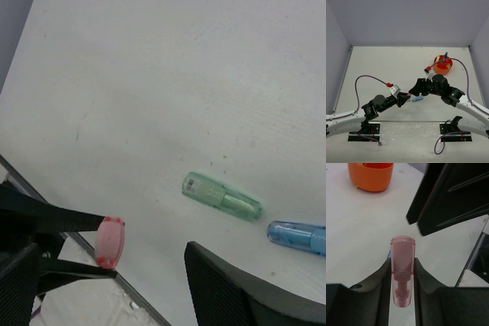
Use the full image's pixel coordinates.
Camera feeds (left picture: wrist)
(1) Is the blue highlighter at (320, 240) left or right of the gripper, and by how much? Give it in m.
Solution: 0.17 metres to the right
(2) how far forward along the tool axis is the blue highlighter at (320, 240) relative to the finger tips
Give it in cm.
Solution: 6 centimetres
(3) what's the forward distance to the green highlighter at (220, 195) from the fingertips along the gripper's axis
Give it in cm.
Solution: 13 centimetres
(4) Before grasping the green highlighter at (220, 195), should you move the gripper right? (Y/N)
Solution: Y
